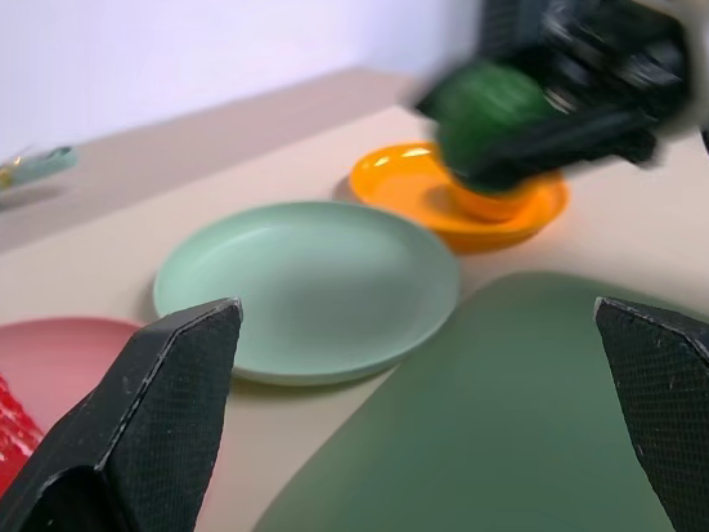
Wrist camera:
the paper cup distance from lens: No paper cup in this image.
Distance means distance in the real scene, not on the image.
pixel (363, 150) / pixel (260, 209) distance: 20.9 centimetres.
pixel (342, 222) range from camera: 40.0 centimetres.
